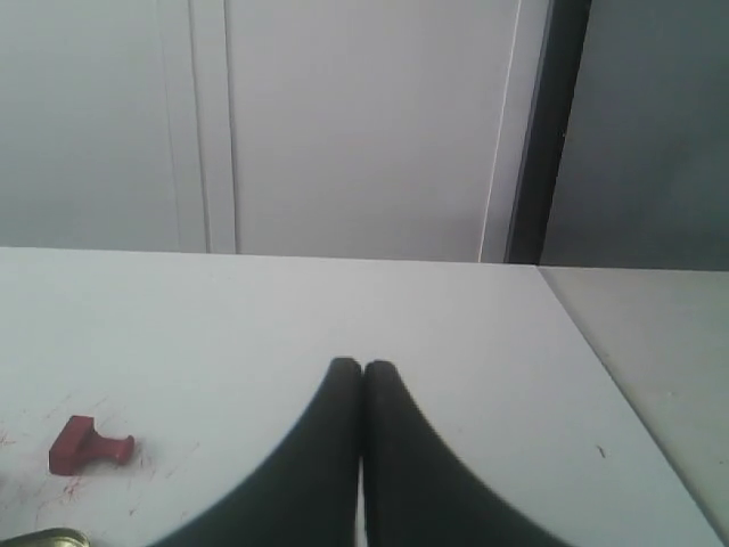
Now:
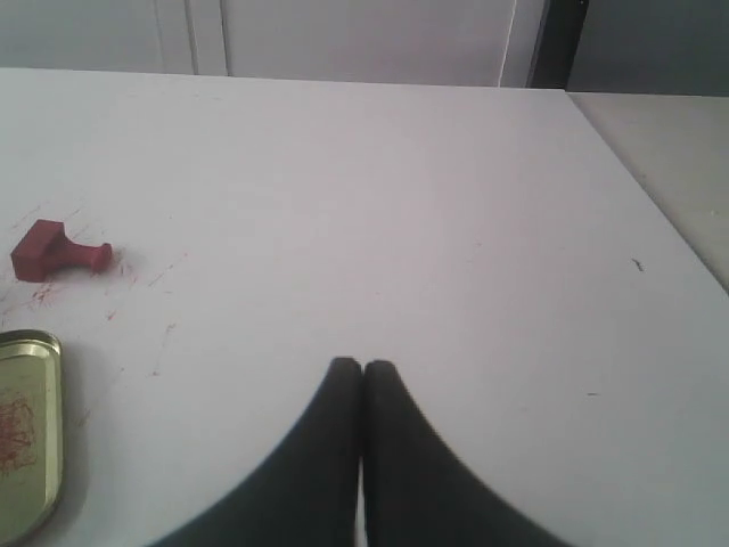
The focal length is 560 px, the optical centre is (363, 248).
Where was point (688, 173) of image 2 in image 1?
[647, 353]
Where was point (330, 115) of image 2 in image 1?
[329, 294]
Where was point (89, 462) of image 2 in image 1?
out of view
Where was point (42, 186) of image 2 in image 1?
[73, 373]
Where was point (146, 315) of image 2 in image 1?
[163, 509]
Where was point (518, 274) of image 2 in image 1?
[497, 461]
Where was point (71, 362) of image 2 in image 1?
out of view
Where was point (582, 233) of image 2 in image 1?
[553, 417]
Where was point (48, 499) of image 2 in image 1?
out of view
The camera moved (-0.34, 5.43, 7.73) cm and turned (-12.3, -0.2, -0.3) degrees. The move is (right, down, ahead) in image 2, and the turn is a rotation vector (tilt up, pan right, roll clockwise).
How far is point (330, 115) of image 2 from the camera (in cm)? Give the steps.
Match in image 1: (329, 294)
Lens distortion: small
Corrected for the turn = (329, 294) rotated by (12.3, 0.2, 0.3) degrees = (331, 173)
Shift in y = 173 - 115 = 58 px
Pixels from centre = 173 - 248 = -75 px
Depth = (focal length * move down - pixels from centre * move ahead) / shift = (560 * 5.43 - (-75) * 7.73) / 58 = (3040.8 - (-579.75)) / 58 = 3620.55 / 58 = 62.4 cm
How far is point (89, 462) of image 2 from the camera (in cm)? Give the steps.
Match in image 1: out of view, so can't triangulate
Depth by eye: about 28.7 cm
